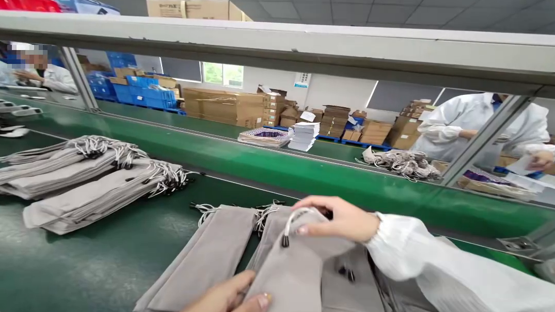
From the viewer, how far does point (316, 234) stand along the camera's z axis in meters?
0.205

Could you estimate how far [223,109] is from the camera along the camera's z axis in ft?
4.095

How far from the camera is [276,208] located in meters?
0.353

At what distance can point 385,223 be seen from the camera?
18.7 cm

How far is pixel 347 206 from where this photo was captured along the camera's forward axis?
0.216 metres

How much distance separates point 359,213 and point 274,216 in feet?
0.615

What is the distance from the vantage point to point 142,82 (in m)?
4.545

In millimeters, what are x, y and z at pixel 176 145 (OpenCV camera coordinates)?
(-450, -67, 773)

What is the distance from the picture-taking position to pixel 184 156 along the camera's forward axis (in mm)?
687

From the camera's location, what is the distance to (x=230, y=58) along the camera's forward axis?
22.81 inches

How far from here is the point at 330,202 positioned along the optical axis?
0.742 ft

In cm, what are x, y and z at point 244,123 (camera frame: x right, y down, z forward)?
(-26.4, -36.6, 136.4)

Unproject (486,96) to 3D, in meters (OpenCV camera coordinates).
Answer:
(1.062, -0.403, 0.690)
